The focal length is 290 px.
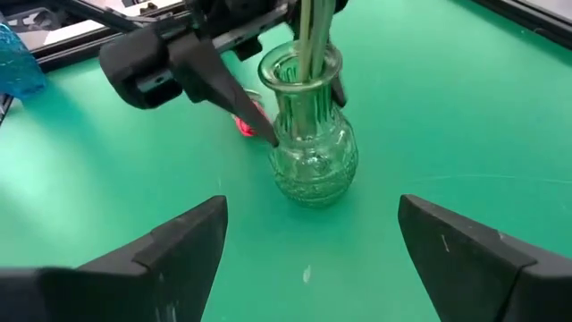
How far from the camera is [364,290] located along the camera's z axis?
0.208 m

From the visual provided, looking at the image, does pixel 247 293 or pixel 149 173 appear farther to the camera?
pixel 149 173

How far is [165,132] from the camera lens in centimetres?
35.7

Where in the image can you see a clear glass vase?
[311,153]

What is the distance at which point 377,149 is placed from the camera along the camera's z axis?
285mm

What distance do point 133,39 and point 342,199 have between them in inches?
7.70

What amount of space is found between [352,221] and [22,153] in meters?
0.432

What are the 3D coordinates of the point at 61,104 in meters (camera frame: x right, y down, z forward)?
(-0.344, -0.083, 0.443)

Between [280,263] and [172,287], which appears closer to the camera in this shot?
[172,287]

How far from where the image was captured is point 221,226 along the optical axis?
0.328ft

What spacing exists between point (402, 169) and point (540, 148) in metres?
0.121

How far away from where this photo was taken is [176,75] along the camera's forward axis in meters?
0.170

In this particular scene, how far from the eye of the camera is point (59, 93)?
0.465 meters

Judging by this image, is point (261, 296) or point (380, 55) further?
point (380, 55)

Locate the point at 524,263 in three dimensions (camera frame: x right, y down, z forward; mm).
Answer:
(50, 22, 60)

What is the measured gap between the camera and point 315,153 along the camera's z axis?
210mm

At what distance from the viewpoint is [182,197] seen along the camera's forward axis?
0.290 metres

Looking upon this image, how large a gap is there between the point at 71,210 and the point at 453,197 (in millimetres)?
373
